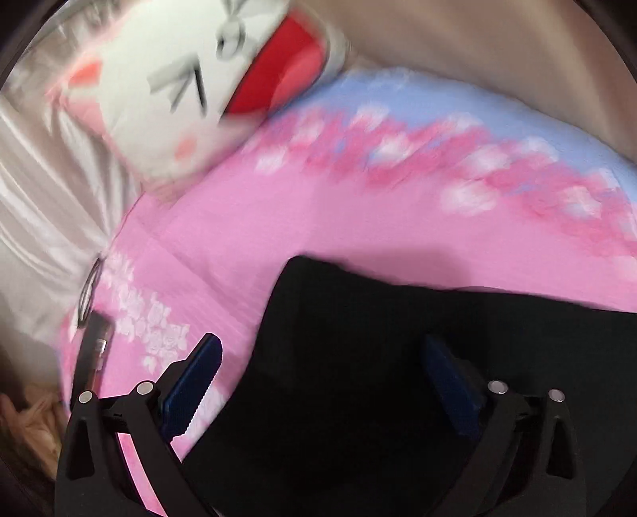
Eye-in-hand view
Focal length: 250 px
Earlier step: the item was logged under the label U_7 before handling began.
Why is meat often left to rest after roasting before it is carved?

Resting helps the meat keep more of its juices when it is cut.

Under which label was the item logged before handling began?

The label U_7

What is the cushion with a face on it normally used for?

It is normally used for resting or supporting the head or body comfortably.

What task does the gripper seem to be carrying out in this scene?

It seems to be handling or folding a piece of fabric on a soft, covered surface.

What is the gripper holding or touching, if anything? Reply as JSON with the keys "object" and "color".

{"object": "cloth", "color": "black"}

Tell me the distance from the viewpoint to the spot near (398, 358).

0.113 m

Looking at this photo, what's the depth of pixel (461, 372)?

0.075 m

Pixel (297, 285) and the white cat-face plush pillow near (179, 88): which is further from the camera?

The white cat-face plush pillow near (179, 88)

